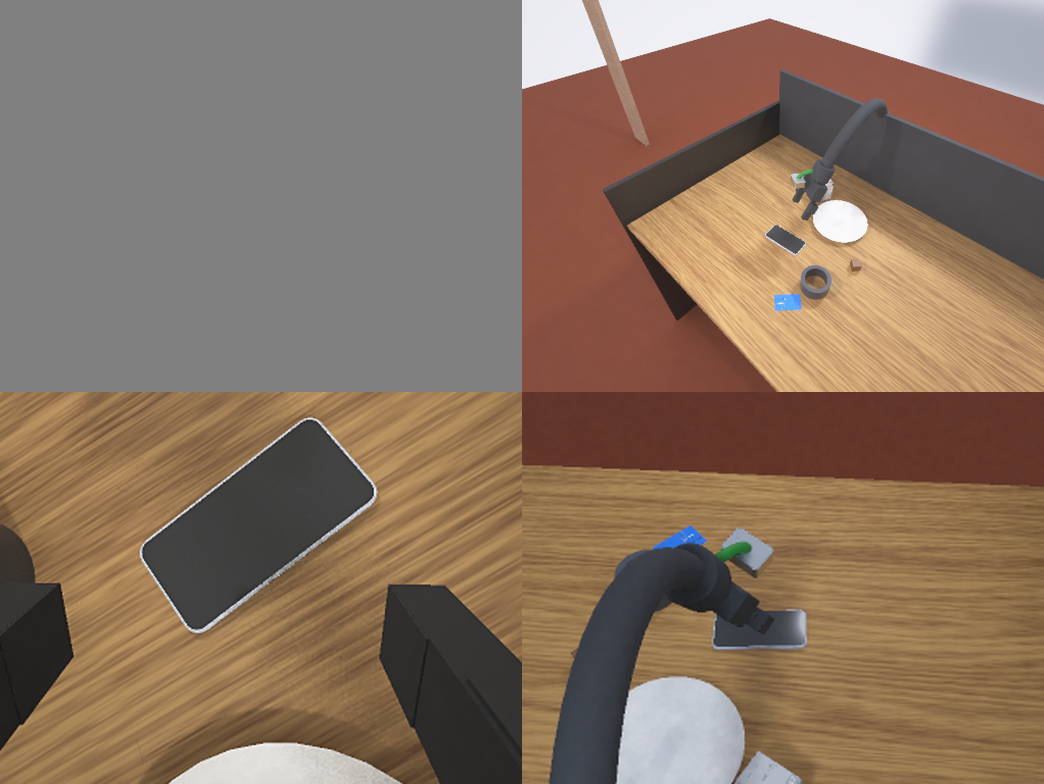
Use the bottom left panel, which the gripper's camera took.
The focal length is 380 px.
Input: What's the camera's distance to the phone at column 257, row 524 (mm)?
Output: about 244 millimeters
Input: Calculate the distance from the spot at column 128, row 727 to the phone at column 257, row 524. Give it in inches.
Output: about 6.1 inches
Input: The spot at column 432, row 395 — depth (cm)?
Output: about 23.6 centimeters
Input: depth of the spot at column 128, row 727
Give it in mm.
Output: about 263 millimeters
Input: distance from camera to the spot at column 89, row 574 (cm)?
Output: about 26.9 centimeters
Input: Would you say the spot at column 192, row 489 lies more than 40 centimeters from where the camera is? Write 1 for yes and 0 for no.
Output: 0
